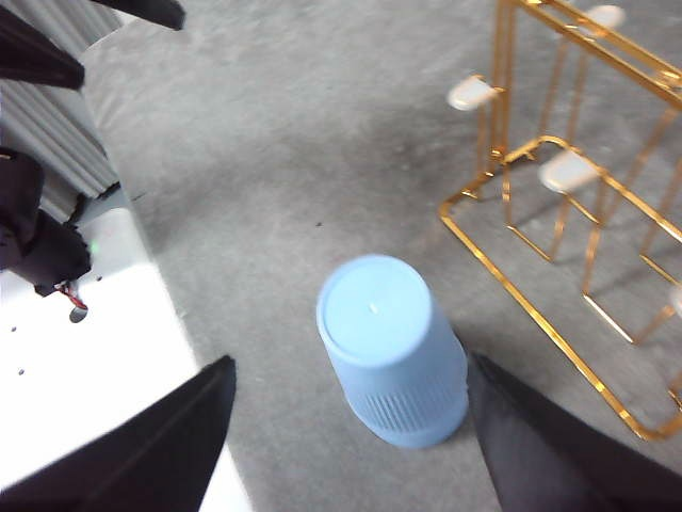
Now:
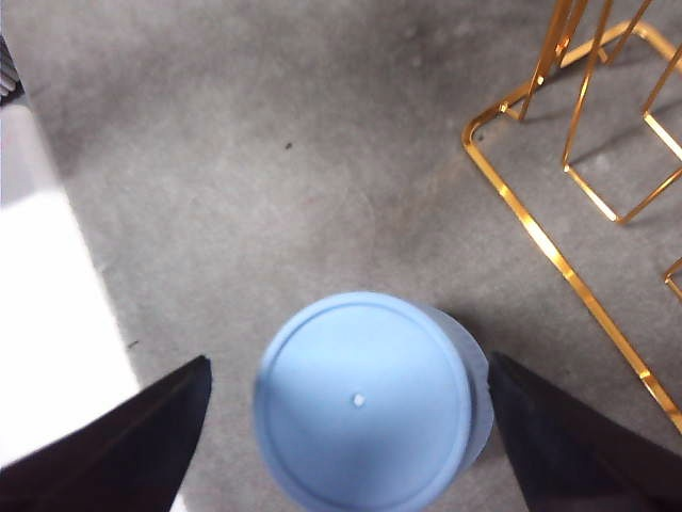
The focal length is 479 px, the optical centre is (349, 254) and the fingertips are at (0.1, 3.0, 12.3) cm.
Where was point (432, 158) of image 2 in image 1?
[419, 227]
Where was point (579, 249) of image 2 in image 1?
[525, 281]
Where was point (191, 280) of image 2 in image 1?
[249, 318]
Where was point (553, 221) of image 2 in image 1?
[506, 264]
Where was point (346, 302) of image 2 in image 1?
[360, 264]
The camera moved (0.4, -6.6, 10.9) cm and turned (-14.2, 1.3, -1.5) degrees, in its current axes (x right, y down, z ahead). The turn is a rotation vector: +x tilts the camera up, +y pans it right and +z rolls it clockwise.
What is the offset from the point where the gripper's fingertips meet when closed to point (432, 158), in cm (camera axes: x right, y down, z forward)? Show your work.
Match in image 1: (419, 227)
Lens distortion: small
Corrected for the turn = (419, 227) rotated by (14.2, -1.3, 1.5) degrees = (413, 106)
Shift in y = 106 - 158 = -52 px
Pixels from centre = 106 - 254 = -148 px
Depth = (focal length * move down - pixels from centre * move ahead) / shift = (479 * (-6.6) - (-148) * 10.9) / (-52) = (-3161.4 - (-1613.2)) / (-52) = -1548.2 / (-52) = 29.8 cm
Right of the camera = (x - centre x) * depth / focal length = (432 - 349) * 29.8 / 479 = 5.2 cm
Down from the camera = (y - centre y) * depth / focal length = (158 - 254) * 29.8 / 479 = -6.0 cm
Offset = (right, down, depth) - fingertips = (5.2, -6.0, 29.8) - (0.1, 3.0, 12.3) = (5.1, -9.0, 17.5) cm
Would closing now pinch that exact spot? no
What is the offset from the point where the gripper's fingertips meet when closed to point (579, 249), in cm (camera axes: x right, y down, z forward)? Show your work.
Match in image 1: (525, 281)
Lens distortion: small
Corrected for the turn = (525, 281) rotated by (14.2, -1.3, 1.5) degrees = (516, 166)
Shift in y = 166 - 249 = -83 px
Pixels from centre = 166 - 254 = -88 px
Depth = (focal length * move down - pixels from centre * move ahead) / shift = (479 * (-6.6) - (-88) * 10.9) / (-83) = (-3161.4 - (-959.2)) / (-83) = -2202.2 / (-83) = 26.5 cm
Right of the camera = (x - centre x) * depth / focal length = (579 - 349) * 26.5 / 479 = 12.7 cm
Down from the camera = (y - centre y) * depth / focal length = (249 - 254) * 26.5 / 479 = -0.3 cm
Offset = (right, down, depth) - fingertips = (12.7, -0.3, 26.5) - (0.1, 3.0, 12.3) = (12.6, -3.3, 14.2) cm
Would closing now pinch that exact spot? no
